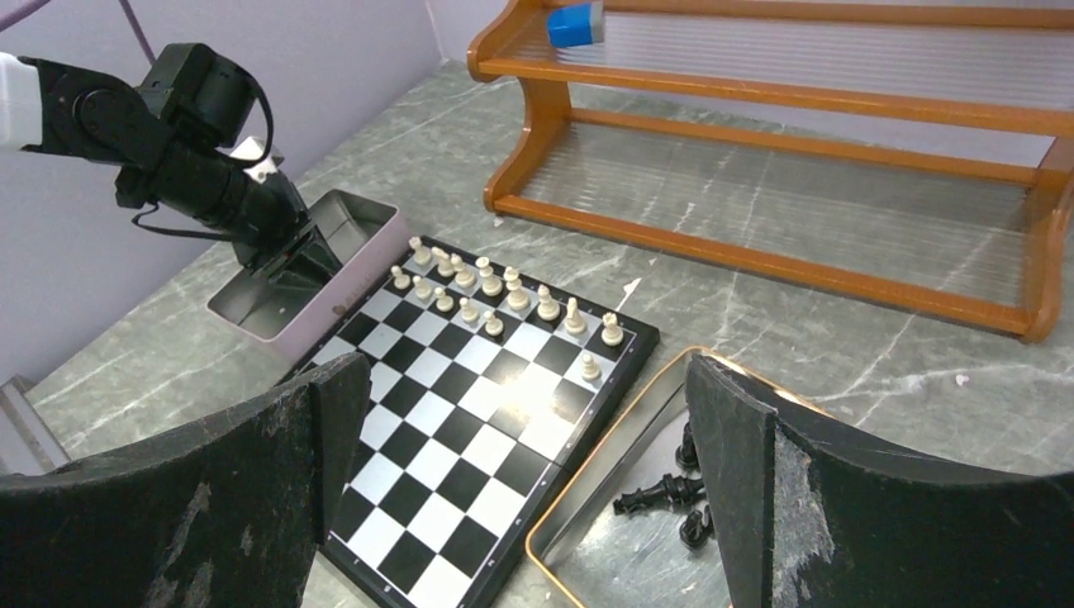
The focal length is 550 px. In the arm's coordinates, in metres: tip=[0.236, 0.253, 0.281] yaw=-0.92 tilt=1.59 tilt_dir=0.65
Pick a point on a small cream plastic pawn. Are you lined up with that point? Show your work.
Small cream plastic pawn: at (400, 284)
Where the gripper would land if lowered straight down: (618, 604)
Error right in the picture ≈ -0.190 m
Error up in the picture ≈ 0.288 m
Picture right, in the arm's axes = (cos(yaw), sin(yaw)) = (cos(-0.92), sin(-0.92)) = (0.606, -0.796)
Picture up, in the arm's axes = (-sin(yaw), cos(yaw)) = (0.796, 0.606)
Move = error right × picture right + error up × picture up = -0.190 × (0.606, -0.796) + 0.288 × (0.796, 0.606) = (0.114, 0.326) m
Target = tip + move = (0.236, 0.253) + (0.114, 0.326) = (0.350, 0.579) m
Distance to move = √(0.114² + 0.326²) = 0.345 m
Lined up (within 0.02 m)? 0.345 ≥ 0.02, so no
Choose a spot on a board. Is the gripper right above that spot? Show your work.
Board: at (486, 421)
Where the gripper would land if lowered straight down: (618, 604)
Error right in the picture ≈ -0.092 m
Error up in the picture ≈ 0.130 m
Picture right, in the arm's axes = (cos(yaw), sin(yaw)) = (cos(-0.92), sin(-0.92)) = (0.606, -0.796)
Picture up, in the arm's axes = (-sin(yaw), cos(yaw)) = (0.796, 0.606)
Move = error right × picture right + error up × picture up = -0.092 × (0.606, -0.796) + 0.130 × (0.796, 0.606) = (0.048, 0.152) m
Target = tip + move = (0.236, 0.253) + (0.048, 0.152) = (0.284, 0.405) m
Distance to move = √(0.048² + 0.152²) = 0.159 m
Lined up (within 0.02 m)? 0.159 ≥ 0.02, so no
